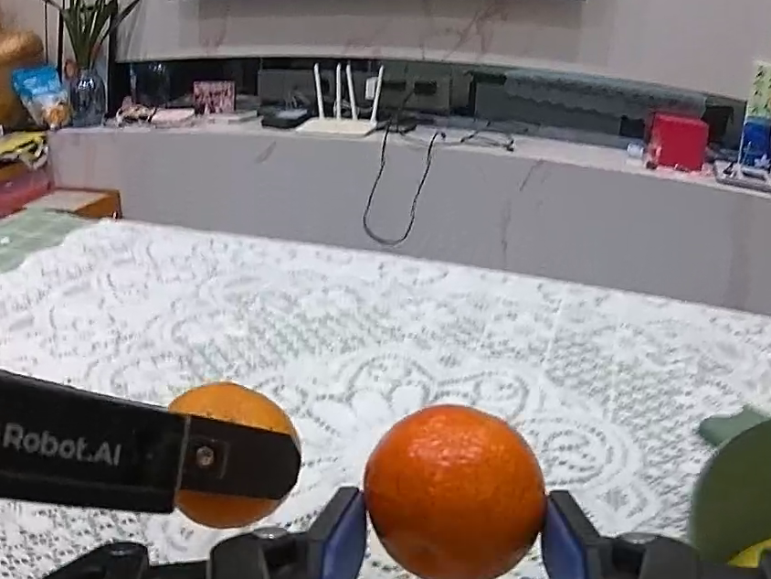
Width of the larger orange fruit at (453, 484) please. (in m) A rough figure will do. 0.04 meters
